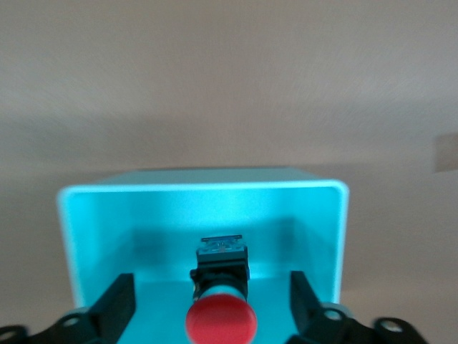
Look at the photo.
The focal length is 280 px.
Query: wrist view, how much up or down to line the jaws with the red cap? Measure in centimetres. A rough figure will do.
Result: Estimate: 1 centimeter down.
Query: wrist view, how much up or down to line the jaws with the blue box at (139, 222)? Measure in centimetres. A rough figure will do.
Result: Estimate: 2 centimeters up.
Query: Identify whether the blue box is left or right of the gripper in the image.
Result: Looks like left.
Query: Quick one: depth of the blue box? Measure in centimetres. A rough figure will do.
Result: Looks like 22 centimeters.
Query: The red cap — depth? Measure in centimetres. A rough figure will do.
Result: 14 centimeters, roughly.
